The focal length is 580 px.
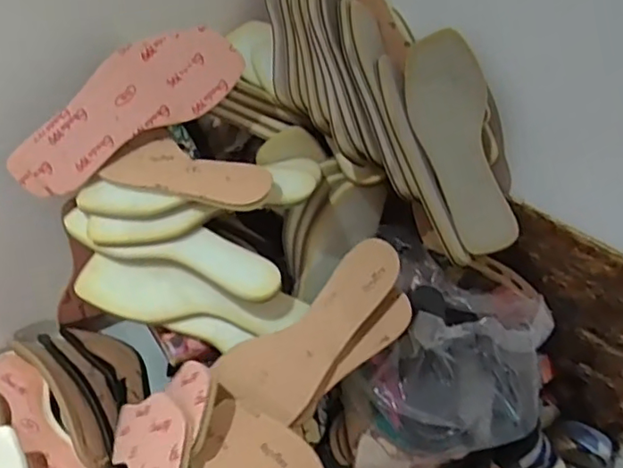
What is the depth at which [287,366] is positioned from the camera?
1.719 feet

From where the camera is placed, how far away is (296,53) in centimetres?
62.3

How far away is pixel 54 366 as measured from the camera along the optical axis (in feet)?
2.20

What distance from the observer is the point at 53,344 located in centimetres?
70.1

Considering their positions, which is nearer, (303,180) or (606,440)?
(303,180)

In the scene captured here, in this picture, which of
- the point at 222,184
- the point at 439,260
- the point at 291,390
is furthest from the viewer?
the point at 439,260

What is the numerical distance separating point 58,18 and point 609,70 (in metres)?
0.62

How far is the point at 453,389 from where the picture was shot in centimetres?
57.2

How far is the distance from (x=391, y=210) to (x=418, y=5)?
0.981 feet

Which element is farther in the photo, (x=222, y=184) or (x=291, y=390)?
(x=222, y=184)

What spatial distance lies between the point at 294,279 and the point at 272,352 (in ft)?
0.45

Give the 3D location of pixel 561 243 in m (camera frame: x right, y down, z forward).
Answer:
(0.275, 0.010, 0.632)

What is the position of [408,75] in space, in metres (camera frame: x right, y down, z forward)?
(0.102, -0.167, 0.606)

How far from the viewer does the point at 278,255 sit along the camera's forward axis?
655 millimetres

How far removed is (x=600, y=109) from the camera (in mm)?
551

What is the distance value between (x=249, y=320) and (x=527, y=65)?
40.9 centimetres

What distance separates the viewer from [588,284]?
627 millimetres

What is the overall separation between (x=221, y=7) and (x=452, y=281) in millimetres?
510

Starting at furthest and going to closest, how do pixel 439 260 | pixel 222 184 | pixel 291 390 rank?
pixel 439 260 > pixel 222 184 > pixel 291 390

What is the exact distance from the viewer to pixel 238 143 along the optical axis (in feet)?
2.36

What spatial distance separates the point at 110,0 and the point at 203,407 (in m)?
0.55

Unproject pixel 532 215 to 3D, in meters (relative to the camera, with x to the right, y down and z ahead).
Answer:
(0.248, -0.021, 0.647)

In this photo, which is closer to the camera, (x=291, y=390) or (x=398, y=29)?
(x=291, y=390)
